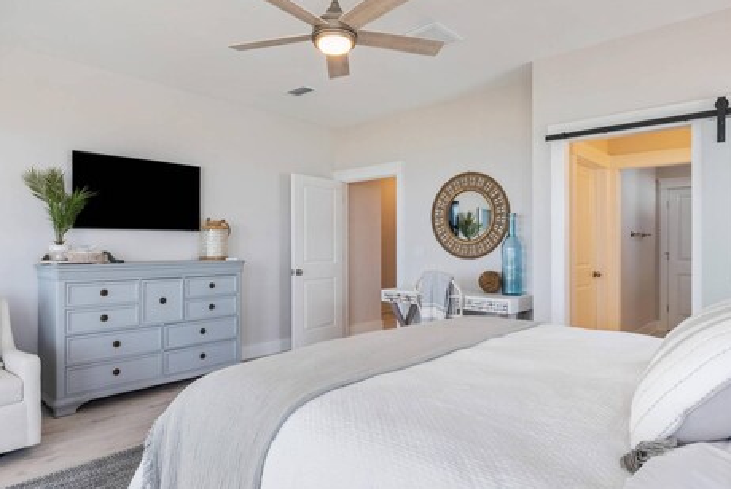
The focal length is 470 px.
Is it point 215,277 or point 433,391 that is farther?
point 215,277

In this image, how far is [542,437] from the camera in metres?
1.05

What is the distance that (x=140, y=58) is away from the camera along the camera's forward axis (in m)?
3.66

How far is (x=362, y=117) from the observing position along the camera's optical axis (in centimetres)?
533

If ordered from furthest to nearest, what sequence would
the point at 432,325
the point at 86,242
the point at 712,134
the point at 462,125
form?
the point at 462,125 → the point at 86,242 → the point at 712,134 → the point at 432,325

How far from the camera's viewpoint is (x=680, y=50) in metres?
3.09

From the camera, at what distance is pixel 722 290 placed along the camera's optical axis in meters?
2.97

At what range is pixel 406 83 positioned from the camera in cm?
425

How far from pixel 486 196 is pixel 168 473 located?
373cm

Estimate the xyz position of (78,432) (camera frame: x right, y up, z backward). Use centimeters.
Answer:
(-186, -122, -299)

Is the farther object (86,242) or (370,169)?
(370,169)

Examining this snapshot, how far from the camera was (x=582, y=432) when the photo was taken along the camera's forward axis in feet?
3.55

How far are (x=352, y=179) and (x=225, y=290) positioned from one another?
2.20 m

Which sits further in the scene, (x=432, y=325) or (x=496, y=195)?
(x=496, y=195)

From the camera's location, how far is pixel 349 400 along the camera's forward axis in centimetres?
126

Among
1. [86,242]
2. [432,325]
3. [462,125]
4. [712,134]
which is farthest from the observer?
[462,125]

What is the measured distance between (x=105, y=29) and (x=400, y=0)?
2.24 metres

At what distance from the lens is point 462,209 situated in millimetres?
4689

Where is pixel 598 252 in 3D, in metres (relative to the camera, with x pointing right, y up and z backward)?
(2.34, -0.08, -4.76)

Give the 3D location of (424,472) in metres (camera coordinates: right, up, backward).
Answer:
(0.12, -0.46, -0.95)

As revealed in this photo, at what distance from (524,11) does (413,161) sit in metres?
2.27

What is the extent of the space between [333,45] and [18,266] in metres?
2.95

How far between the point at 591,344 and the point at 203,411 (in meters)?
1.57
